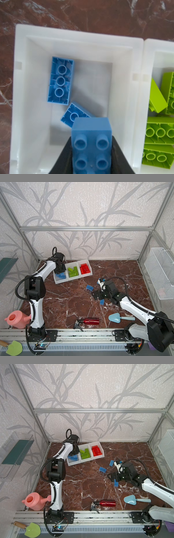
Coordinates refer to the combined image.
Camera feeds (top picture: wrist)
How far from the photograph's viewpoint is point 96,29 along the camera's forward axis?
166 mm

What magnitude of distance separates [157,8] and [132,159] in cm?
22.2

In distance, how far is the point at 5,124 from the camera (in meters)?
0.179

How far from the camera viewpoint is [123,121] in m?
0.101

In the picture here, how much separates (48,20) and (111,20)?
0.106m

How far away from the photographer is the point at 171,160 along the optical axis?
139 millimetres

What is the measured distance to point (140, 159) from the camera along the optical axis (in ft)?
0.321

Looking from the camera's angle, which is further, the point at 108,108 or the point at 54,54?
the point at 108,108

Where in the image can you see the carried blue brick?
(91, 135)

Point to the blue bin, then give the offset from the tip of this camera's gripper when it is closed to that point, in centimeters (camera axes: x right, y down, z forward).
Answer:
(73,32), offset (-1.6, -9.8, -0.3)

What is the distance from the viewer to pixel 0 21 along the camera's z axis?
168 millimetres

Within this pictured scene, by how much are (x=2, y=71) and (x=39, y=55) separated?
0.107 meters

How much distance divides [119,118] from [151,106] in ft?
0.222

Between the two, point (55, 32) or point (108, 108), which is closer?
point (55, 32)

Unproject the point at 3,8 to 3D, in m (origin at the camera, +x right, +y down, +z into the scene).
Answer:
(-0.135, -0.120, 0.166)

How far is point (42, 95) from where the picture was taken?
0.446ft

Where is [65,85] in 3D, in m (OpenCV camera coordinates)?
(-0.033, -0.002, 0.154)

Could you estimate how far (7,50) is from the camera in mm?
171
